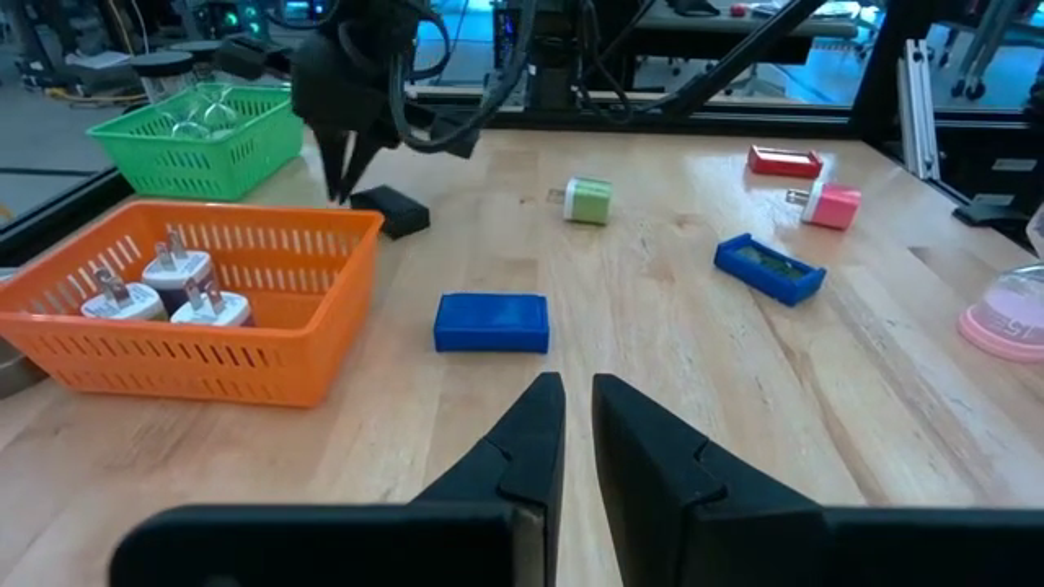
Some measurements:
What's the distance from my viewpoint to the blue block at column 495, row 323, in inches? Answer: 11.2 in.
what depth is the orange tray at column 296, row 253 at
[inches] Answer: 12.2 in.
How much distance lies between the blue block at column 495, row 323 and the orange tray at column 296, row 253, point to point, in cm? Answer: 12.7 cm.
